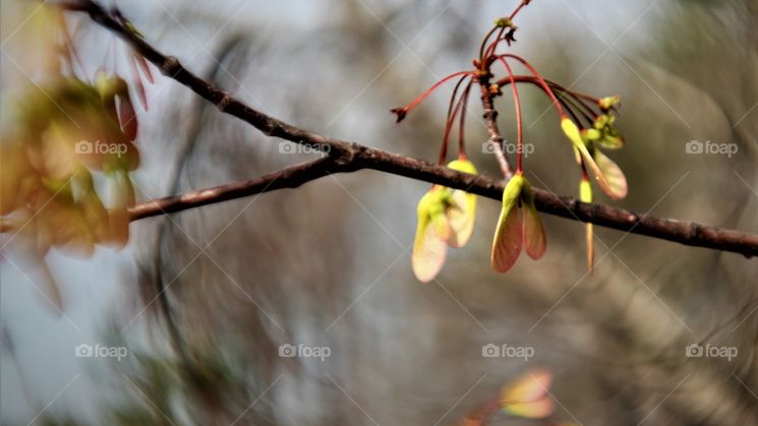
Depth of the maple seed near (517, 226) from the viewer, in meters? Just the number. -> 0.202
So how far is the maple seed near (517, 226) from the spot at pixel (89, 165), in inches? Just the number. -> 3.3
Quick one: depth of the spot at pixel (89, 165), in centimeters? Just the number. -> 20.8
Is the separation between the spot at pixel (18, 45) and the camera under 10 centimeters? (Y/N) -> N
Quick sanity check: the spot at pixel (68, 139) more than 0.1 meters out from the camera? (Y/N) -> Y
